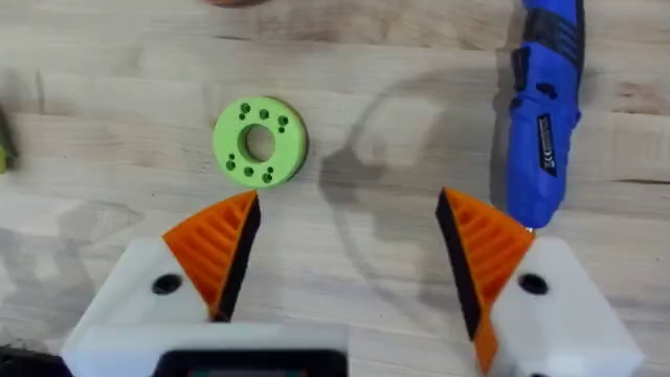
what is distance of the point at 273,62 to the camera
A. 369 mm
B. 40 mm
C. 84 mm
D. 176 mm
=> A.
what is distance of the blue screwdriver @ 544,105 to the camera
A. 303 mm
B. 1956 mm
C. 1050 mm
D. 564 mm
=> A.
what is distance of the lime-green disc @ 260,141 to the camera
A. 774 mm
B. 382 mm
C. 1569 mm
=> B.
what is distance of the point at 405,179 to the camera
A. 569 mm
B. 368 mm
=> B.
what is distance of the point at 606,243 to the camera
A. 710 mm
B. 350 mm
=> B.
